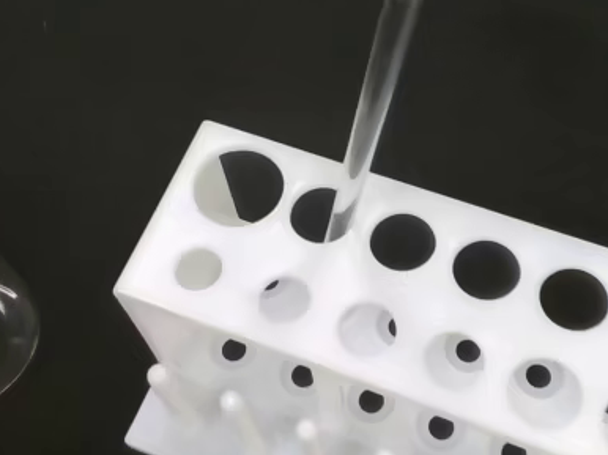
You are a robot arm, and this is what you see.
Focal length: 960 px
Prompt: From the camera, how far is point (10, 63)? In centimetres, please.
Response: I'd say 47.0 centimetres.

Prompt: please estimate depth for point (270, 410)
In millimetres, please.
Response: 368 millimetres from the camera.

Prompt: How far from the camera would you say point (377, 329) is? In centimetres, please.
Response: Roughly 31.5 centimetres from the viewpoint.

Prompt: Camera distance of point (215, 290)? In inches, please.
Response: Around 12.6 inches.

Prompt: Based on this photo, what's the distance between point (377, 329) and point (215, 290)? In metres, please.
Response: Approximately 0.055 metres.

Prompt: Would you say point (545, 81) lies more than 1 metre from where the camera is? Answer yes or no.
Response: No

